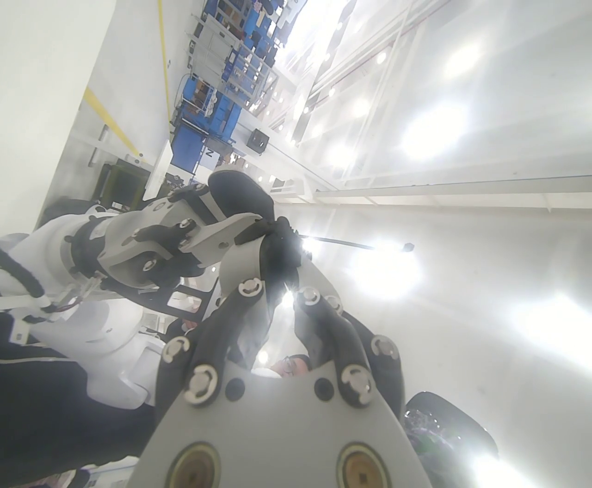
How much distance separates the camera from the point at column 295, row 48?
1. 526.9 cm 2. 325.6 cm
1.

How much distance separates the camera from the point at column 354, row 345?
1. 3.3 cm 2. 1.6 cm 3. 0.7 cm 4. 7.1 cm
4.

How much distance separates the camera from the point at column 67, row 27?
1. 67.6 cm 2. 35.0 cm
2.

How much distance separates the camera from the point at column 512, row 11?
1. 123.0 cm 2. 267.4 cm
2.

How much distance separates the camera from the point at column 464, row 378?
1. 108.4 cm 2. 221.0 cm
2.

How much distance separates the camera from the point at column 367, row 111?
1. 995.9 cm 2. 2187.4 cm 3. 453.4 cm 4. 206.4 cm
3.

